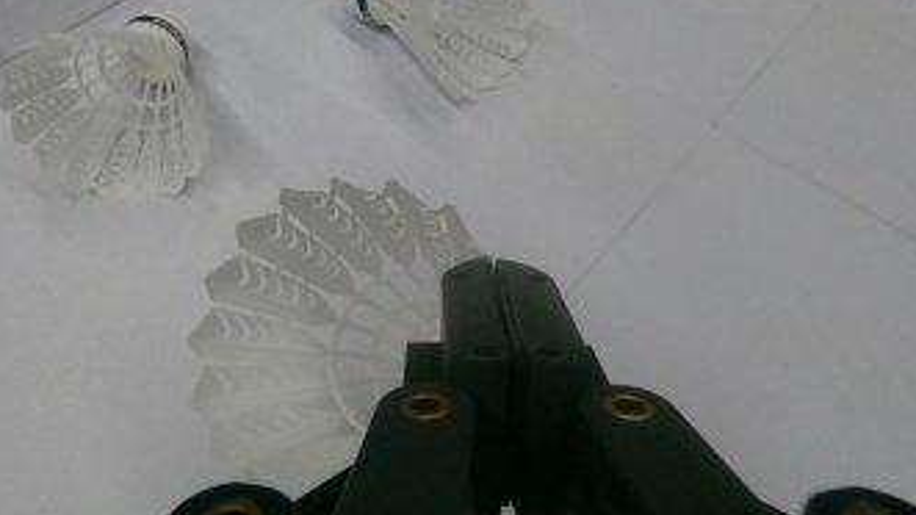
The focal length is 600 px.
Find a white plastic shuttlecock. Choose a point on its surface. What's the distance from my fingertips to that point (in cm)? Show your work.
Where the fingertips would meet: at (492, 331), depth ≈ 11.2 cm
White plastic shuttlecock: at (98, 98), depth ≈ 22.8 cm
Forward = object depth − fingertip depth = 22.8 − 11.2 = 11.6 cm
Right of the fingertips ≈ -14.1 cm
Down from the fingertips ≈ -8.2 cm
Straight-line distance = √(forward² + right² + down²) = √(11.6² + (-14.1)² + (-8.2)²) = 20.0 cm
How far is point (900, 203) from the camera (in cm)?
23.1
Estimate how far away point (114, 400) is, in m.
0.187
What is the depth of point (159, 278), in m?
0.208
